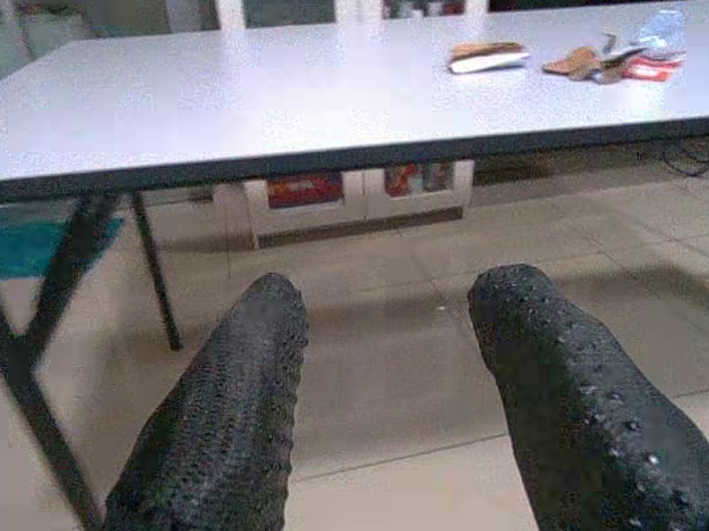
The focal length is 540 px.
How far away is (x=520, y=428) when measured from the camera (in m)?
0.08

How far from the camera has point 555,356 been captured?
0.237 ft

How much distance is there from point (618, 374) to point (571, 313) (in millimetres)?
15

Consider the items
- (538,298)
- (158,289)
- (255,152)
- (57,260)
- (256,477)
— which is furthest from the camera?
(158,289)

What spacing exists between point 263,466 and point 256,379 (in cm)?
1.1

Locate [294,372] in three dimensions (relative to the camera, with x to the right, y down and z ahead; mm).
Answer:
(-10, 18, 90)

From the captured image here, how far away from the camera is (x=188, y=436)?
0.06 meters

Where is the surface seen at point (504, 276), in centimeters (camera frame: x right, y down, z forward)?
(2.7, 0.2, 9.8)

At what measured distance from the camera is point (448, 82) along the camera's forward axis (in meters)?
0.61

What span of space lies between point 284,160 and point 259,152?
22 millimetres

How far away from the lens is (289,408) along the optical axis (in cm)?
8.5

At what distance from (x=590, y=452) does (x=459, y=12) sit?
1539 millimetres

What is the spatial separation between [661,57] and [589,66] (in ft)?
0.30

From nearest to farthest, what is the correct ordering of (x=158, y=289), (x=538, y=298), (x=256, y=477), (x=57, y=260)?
(x=256, y=477) < (x=538, y=298) < (x=57, y=260) < (x=158, y=289)

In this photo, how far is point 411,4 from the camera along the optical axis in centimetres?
137.1

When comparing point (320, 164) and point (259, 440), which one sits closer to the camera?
point (259, 440)

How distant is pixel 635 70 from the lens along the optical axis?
1.980 feet

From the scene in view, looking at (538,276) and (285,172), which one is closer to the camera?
(538,276)

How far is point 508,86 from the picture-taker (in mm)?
591

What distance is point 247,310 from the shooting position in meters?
0.09

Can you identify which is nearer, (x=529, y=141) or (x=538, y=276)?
(x=538, y=276)

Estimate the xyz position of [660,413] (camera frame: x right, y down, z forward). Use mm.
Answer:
(35, 17, 62)

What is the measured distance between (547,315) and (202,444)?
0.169 feet
